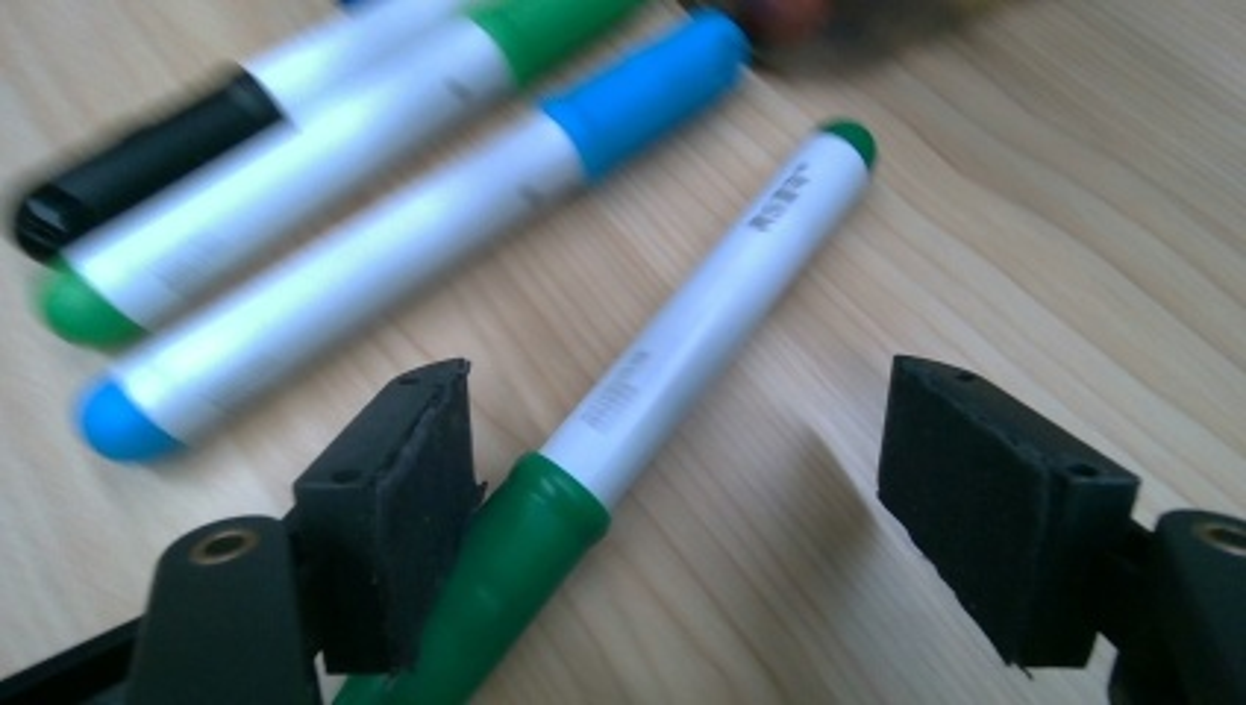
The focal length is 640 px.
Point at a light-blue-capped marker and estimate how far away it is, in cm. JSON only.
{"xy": [174, 389], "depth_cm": 9.7}
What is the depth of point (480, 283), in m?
0.120
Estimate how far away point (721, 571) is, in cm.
10.3
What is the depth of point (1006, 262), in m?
0.129
